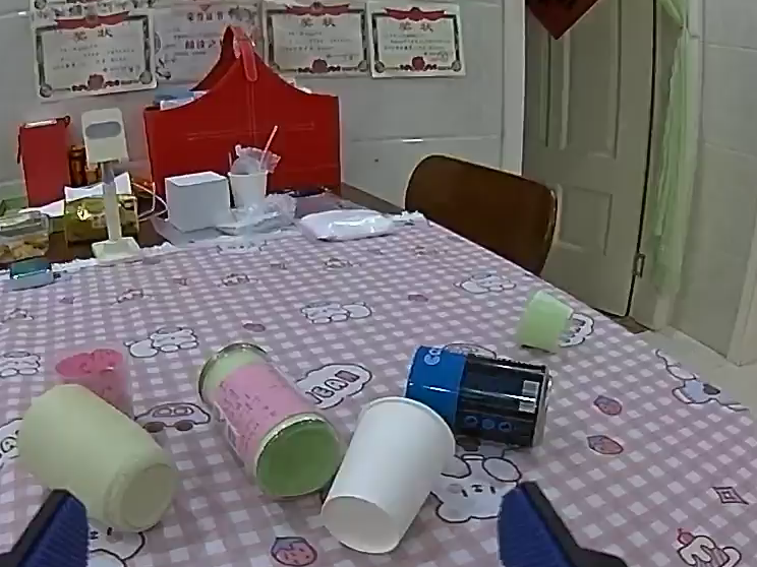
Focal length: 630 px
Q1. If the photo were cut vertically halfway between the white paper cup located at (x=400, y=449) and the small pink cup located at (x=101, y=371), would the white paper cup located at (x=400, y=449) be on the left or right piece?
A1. Right.

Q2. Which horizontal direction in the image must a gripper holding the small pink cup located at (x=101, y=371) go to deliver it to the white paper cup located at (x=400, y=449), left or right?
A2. Right.

